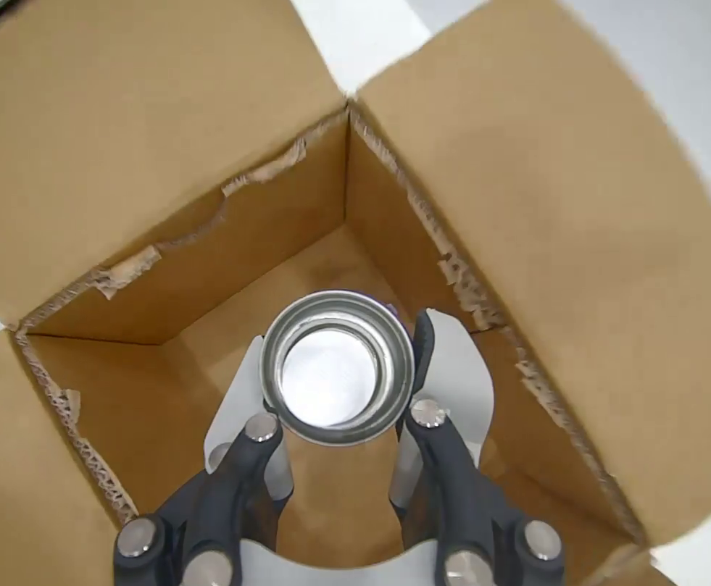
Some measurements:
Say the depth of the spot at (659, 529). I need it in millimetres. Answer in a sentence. From the viewpoint of this photo, the spot at (659, 529) is 166 mm away.
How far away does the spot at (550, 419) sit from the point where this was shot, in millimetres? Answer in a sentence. The spot at (550, 419) appears at a camera distance of 185 mm.
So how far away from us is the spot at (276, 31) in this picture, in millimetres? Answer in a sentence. The distance between the lens and the spot at (276, 31) is 201 mm.
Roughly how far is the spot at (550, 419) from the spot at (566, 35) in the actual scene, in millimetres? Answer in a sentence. The vector from the spot at (550, 419) to the spot at (566, 35) has a length of 214 mm.
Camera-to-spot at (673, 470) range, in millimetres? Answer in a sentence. Measured from the camera, the spot at (673, 470) is 169 mm away.
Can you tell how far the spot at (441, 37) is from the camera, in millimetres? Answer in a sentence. The estimated depth of the spot at (441, 37) from the camera is 204 mm.
